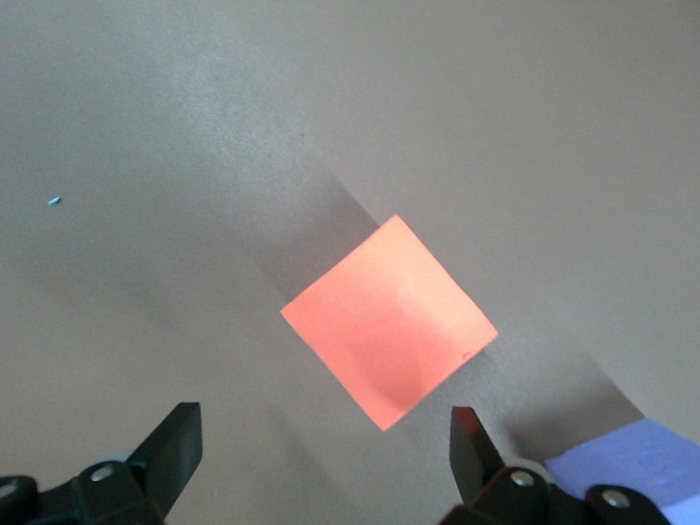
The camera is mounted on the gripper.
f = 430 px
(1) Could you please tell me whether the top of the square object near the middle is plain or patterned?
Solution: Plain, with no printed pattern
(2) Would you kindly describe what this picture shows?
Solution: A salmon-orange square object sits on a plain grey surface, with a blue-purple object at the lower right, a tiny blue bit at the left, and two black gripper fingers at the bottom edge.
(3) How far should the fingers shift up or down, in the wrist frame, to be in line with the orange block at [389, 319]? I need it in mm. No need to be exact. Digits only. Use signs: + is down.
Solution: -41
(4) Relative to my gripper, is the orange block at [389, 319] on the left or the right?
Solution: right
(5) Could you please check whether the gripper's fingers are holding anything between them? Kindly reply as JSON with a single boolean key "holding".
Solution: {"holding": false}
